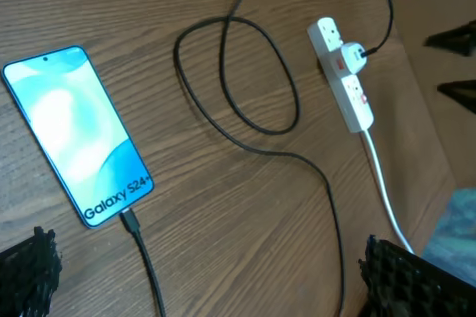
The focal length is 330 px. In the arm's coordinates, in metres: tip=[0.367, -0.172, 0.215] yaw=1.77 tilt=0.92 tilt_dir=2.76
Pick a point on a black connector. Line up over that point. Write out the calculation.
Black connector: at (130, 221)
Spot straight below the gripper: (53, 234)
Gap right in the picture ≈ 0.065 m
Gap up in the picture ≈ 0.011 m
Picture right, in the arm's axes = (cos(yaw), sin(yaw)) = (cos(1.77), sin(1.77)) = (-0.198, 0.980)
Picture up, in the arm's axes = (-sin(yaw), cos(yaw)) = (-0.980, -0.198)
Move = gap right · picture right + gap up · picture up = 0.065 · (-0.198, 0.980) + 0.011 · (-0.980, -0.198) = (-0.024, 0.062) m
Goal = tip + move = (0.367, -0.172) + (-0.024, 0.062) = (0.343, -0.110) m
Length of the move = √((-0.024)² + 0.062²) = 0.066 m
Lined up before the move (within 0.02 m)? 0.066 ≥ 0.02, so no
